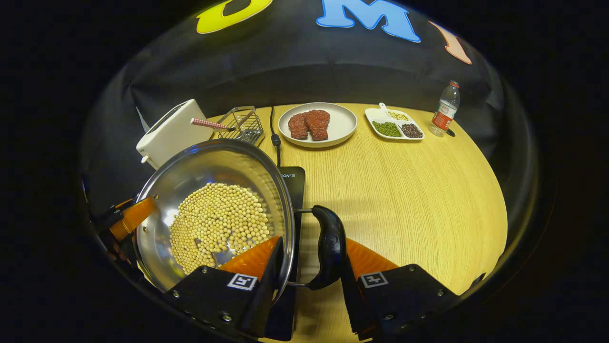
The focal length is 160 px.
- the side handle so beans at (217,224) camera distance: 18.0 centimetres.
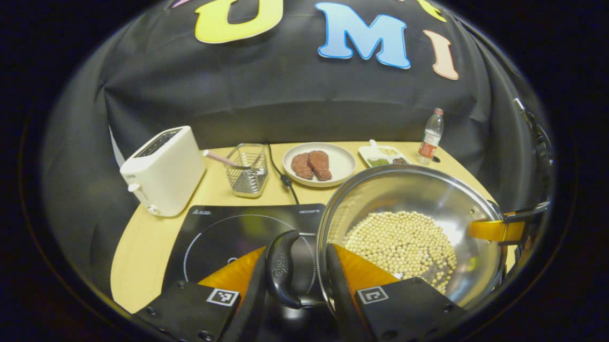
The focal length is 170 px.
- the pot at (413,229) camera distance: 20.5 centimetres.
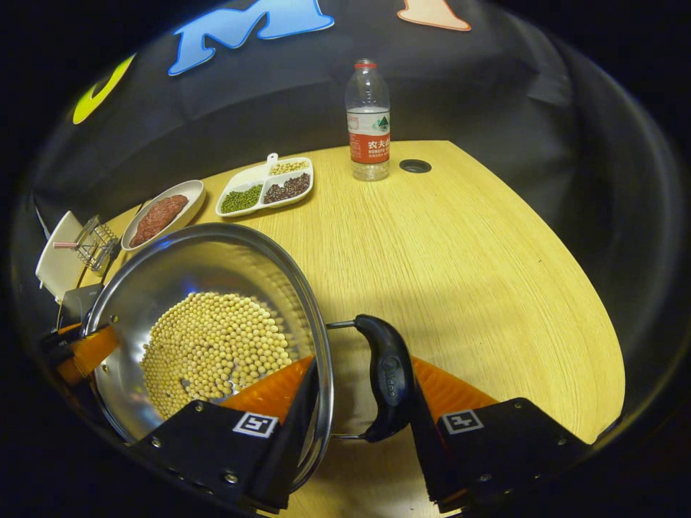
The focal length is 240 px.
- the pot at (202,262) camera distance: 21.0 centimetres.
